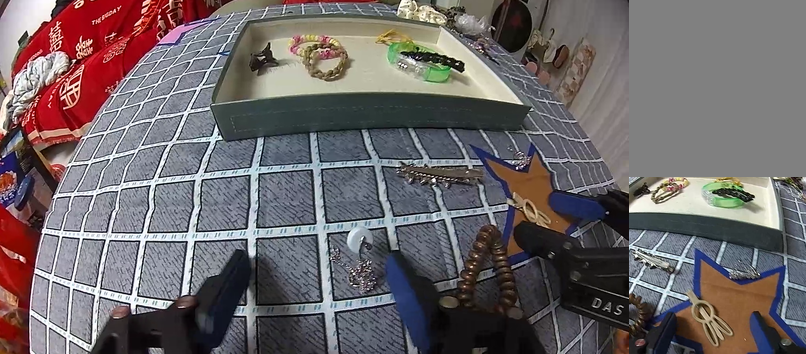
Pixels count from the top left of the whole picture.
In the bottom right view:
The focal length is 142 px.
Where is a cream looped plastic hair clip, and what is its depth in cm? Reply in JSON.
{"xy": [709, 322], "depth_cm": 11.9}
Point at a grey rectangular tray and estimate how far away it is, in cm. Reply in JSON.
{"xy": [693, 222], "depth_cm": 15.3}
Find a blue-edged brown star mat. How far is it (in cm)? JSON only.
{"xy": [739, 296], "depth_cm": 13.3}
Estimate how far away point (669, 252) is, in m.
0.160
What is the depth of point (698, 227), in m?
0.157
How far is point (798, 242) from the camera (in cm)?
17.3
